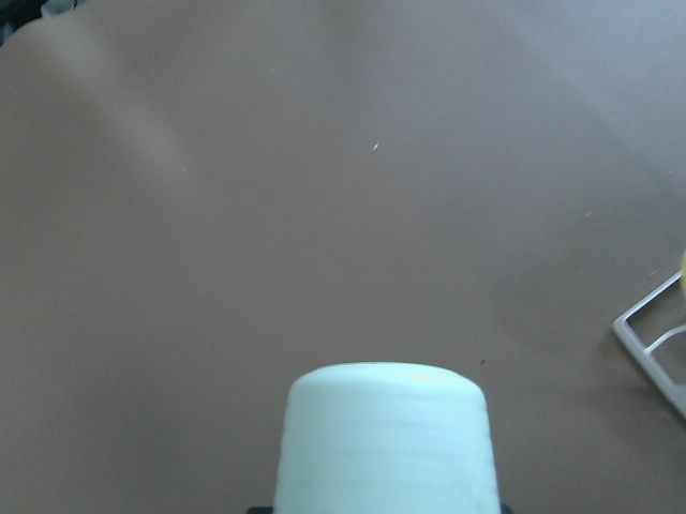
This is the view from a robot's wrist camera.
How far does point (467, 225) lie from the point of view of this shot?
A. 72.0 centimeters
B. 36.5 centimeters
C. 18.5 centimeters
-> B
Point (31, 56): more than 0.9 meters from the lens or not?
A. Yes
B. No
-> B
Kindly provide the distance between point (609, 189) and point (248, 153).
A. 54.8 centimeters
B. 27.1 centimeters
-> B
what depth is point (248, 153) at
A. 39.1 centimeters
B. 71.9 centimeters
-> A
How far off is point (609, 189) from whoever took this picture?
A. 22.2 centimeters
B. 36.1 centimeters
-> B
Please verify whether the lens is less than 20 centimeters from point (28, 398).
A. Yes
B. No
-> B
